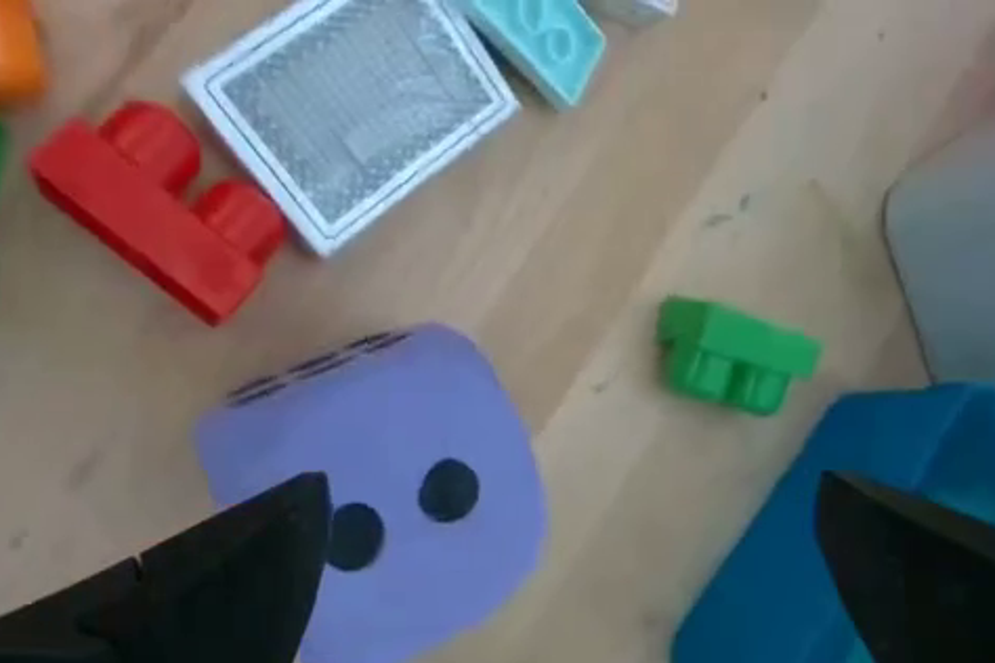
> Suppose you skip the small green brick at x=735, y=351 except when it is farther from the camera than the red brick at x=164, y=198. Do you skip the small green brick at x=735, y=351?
No
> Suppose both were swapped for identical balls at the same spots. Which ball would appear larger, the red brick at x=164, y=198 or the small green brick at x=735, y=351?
The red brick
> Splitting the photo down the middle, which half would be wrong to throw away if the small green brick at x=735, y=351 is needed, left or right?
Right
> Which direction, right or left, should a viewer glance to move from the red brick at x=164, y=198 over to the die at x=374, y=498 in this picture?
Right
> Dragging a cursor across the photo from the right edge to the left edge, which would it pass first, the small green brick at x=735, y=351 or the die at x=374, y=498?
The small green brick
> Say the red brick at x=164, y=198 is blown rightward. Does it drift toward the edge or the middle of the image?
The middle
